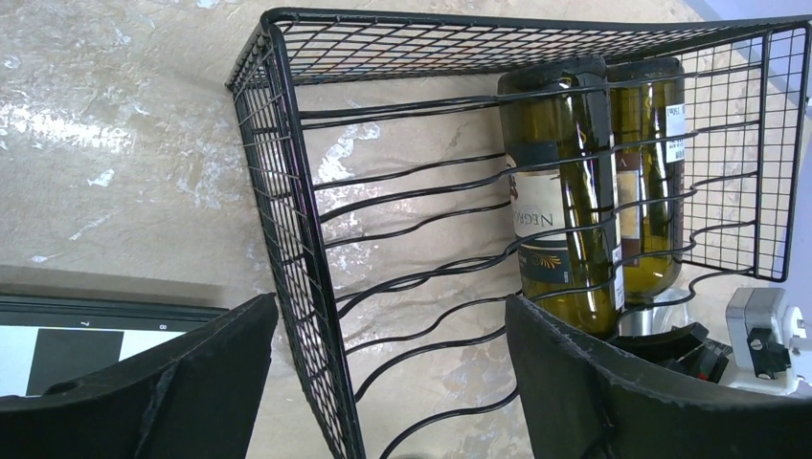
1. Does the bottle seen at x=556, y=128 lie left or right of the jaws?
right
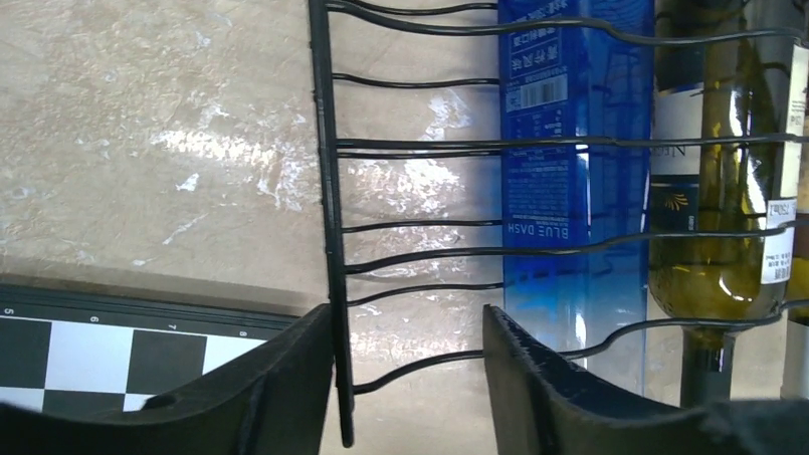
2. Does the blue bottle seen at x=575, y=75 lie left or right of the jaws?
right
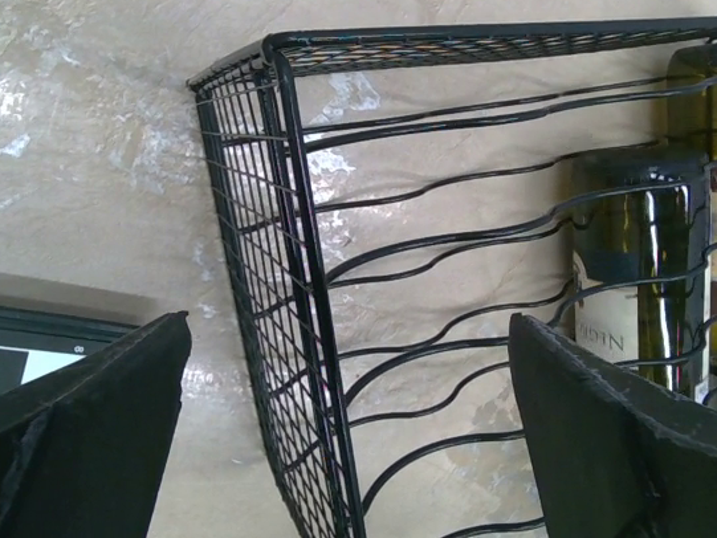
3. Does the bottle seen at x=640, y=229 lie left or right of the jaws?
right
